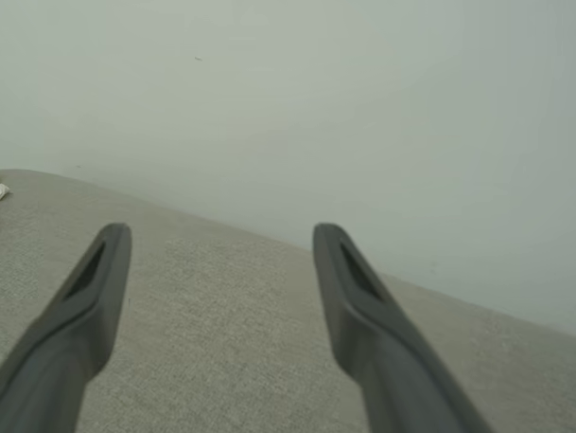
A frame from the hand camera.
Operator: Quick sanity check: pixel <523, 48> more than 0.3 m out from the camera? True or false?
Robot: true
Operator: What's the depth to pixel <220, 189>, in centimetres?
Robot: 71 cm
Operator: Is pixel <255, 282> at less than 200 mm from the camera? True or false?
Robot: false
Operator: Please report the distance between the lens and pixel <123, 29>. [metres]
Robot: 0.68 m
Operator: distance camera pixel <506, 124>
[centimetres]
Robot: 53 cm
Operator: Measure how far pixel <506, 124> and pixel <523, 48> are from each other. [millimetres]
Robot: 79 mm
